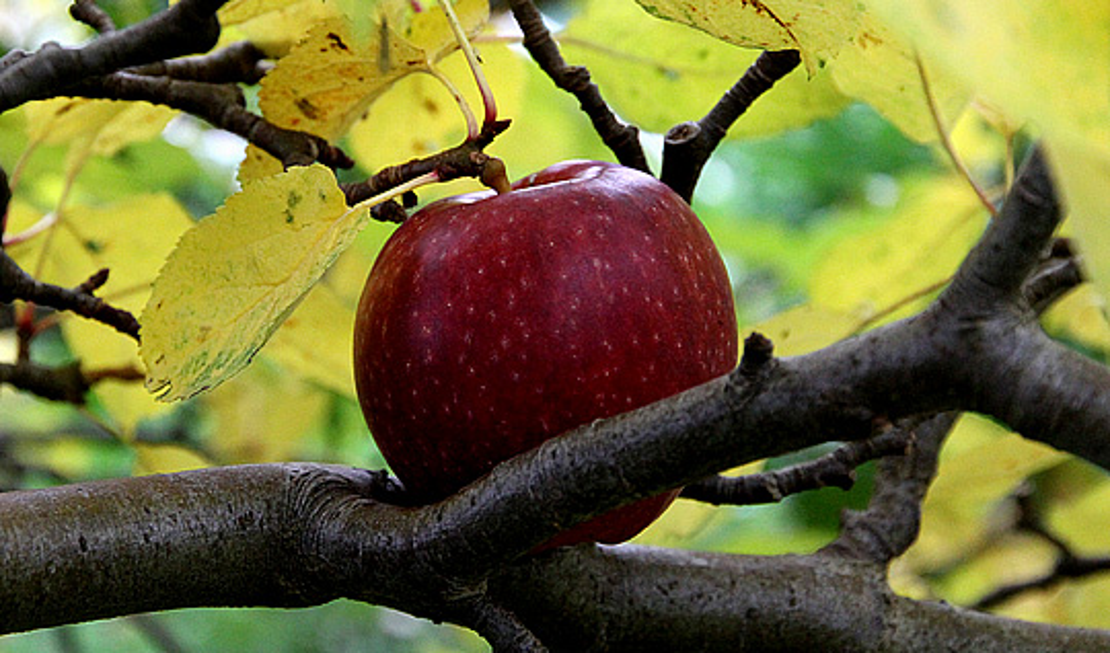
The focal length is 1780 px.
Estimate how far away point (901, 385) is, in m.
0.306
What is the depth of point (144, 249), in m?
0.523
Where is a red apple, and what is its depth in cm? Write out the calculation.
Location: (535, 325)
Opposite edges: (362, 407), (712, 243)
Apparent size = √((712 − 362)² + (407 − 243)²) = 387 px
Physical size ≈ 8.0 cm
Depth = focal length × physical size ÷ apparent size = 1780 × 8.0 ÷ 387 = 36.8 cm
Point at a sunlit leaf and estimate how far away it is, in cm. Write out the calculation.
Location: (241, 278)
Opposite edges: (146, 385), (334, 177)
Apparent size = √((334 − 146)² + (385 − 177)²) = 280 px
Physical size ≈ 5.5 cm
Depth = focal length × physical size ÷ apparent size = 1780 × 5.5 ÷ 280 = 35.0 cm
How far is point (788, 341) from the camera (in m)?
0.488
